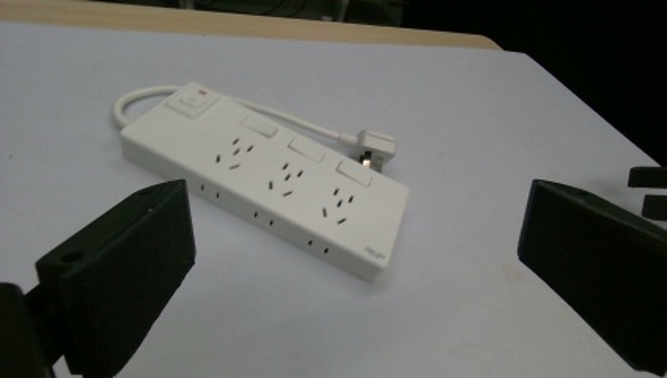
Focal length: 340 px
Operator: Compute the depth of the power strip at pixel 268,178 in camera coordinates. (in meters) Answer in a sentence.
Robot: The power strip at pixel 268,178 appears at a camera distance of 0.252m.
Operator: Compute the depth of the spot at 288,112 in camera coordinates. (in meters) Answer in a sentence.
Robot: The spot at 288,112 appears at a camera distance of 0.344m.
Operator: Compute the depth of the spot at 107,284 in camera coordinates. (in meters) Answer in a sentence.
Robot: The spot at 107,284 appears at a camera distance of 0.060m.
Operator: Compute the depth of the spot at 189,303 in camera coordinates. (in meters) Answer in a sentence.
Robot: The spot at 189,303 appears at a camera distance of 0.206m.
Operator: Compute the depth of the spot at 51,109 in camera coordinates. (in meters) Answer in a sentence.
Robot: The spot at 51,109 appears at a camera distance of 0.266m.
